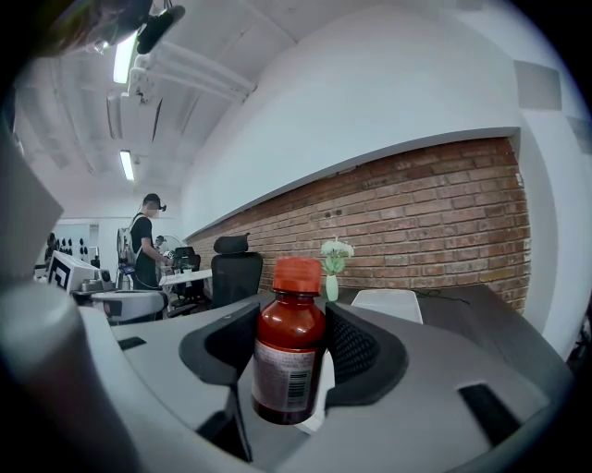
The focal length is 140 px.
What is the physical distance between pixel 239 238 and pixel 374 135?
107.2 centimetres

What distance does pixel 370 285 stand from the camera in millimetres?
696

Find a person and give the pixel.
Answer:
[147, 241]

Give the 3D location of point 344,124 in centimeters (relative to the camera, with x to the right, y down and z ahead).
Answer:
(26.4, -58.9, 61.0)

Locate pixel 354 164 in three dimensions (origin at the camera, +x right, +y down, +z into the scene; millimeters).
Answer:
(319, -372, 670)

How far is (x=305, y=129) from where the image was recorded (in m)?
0.766

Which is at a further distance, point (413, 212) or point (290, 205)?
point (290, 205)

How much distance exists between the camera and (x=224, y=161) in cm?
151.4

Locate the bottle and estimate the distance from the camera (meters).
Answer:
(289, 356), 0.063 meters

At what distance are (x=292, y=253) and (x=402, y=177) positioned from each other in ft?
2.784

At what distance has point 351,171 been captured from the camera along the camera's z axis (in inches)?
29.26

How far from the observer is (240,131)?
4.241 ft

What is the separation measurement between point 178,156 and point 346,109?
3.656 m

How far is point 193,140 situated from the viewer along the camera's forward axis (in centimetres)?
209.6

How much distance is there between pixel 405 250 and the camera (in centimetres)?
58.6

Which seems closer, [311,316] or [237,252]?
[311,316]

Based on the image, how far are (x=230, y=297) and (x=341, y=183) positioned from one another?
1.134m

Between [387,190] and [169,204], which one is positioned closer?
[387,190]

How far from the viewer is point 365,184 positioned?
698 millimetres
